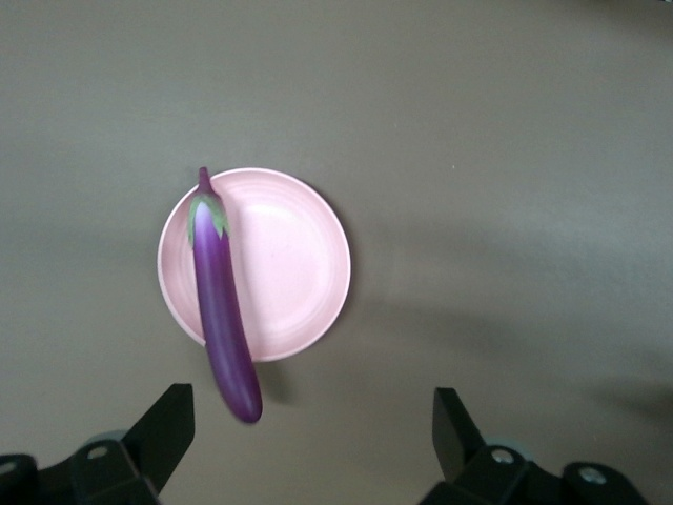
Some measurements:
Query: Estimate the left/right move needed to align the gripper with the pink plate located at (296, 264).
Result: Seen from the wrist camera, the pink plate is offset from the fingertips by 3.6 cm left.
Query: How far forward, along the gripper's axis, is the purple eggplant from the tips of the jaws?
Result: The forward distance from the fingertips along the tool axis to the purple eggplant is 22.4 cm.
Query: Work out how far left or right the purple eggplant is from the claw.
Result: Compared with the fingertips, the purple eggplant sits off to the side by 10.3 cm left.
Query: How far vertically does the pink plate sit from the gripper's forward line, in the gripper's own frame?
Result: Relative to where the jaws point in the wrist view, the pink plate is 3.1 cm up.
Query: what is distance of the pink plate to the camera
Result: The range from the camera to the pink plate is 43.0 cm.
